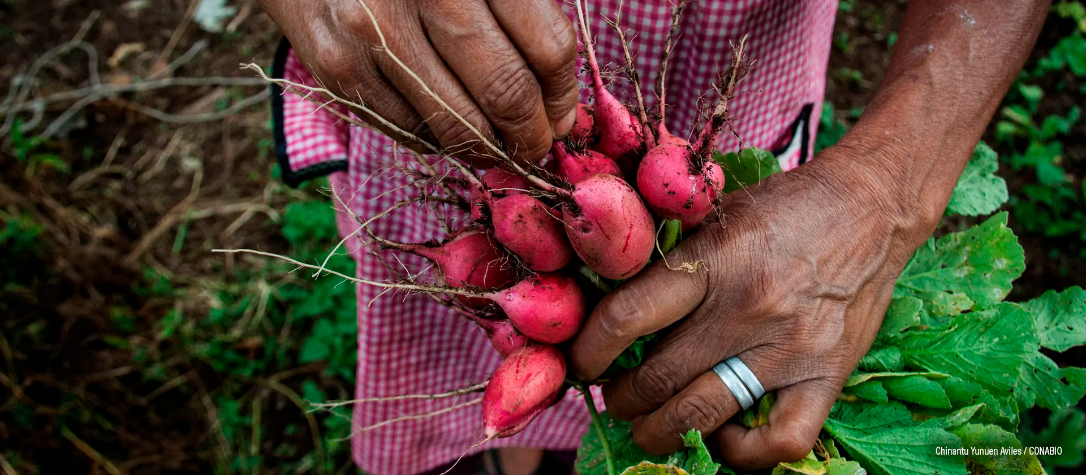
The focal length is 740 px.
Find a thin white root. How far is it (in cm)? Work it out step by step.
Pixel: (356, 280)
Edge pixels: (211, 250), (482, 295)
Apparent size = √((482 - 211)² + (295 - 250)²) = 275 px
Real size ≈ 10.5 cm
Depth = focal length × real size / apparent size = 740 × 10.5 / 275 = 28.3 cm
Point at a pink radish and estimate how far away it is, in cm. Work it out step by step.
Pixel: (688, 163)
Edge pixels: (662, 215), (744, 37)
Apparent size = √((744 - 662)² + (215 - 37)²) = 196 px
Real size ≈ 6.9 cm
Depth = focal length × real size / apparent size = 740 × 6.9 / 196 = 26.1 cm
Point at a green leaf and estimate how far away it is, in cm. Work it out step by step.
Pixel: (975, 346)
Edge pixels: (903, 355), (1036, 340)
Apparent size = √((1036 - 903)² + (355 - 340)²) = 134 px
Real size ≈ 5.6 cm
Depth = focal length × real size / apparent size = 740 × 5.6 / 134 = 30.9 cm
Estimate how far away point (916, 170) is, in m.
0.297
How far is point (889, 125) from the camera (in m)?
0.302
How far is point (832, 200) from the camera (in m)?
0.283
